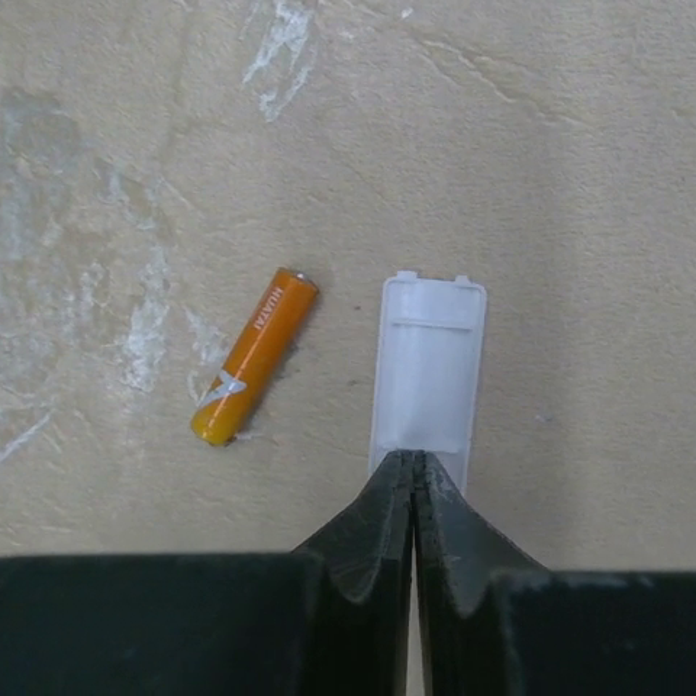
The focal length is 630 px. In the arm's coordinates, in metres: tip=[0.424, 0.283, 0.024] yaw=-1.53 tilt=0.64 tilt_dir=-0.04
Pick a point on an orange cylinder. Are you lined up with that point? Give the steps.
Orange cylinder: at (231, 399)
Where the gripper would land, going straight down: (411, 458)
Error right in the picture ~ -0.040 m
Error up in the picture ~ 0.019 m
Picture right, in the arm's axes = (cos(yaw), sin(yaw)) = (cos(-1.53), sin(-1.53)) = (0.041, -0.999)
Picture up, in the arm's axes = (-sin(yaw), cos(yaw)) = (0.999, 0.041)
Move = error right * picture right + error up * picture up = -0.040 * (0.041, -0.999) + 0.019 * (0.999, 0.041) = (0.017, 0.041) m
Goal = tip + move = (0.424, 0.283) + (0.017, 0.041) = (0.441, 0.324) m
Distance to move = sqrt(0.017**2 + 0.041**2) = 0.044 m
Lined up (within 0.02 m)? 0.044 >= 0.02, so no
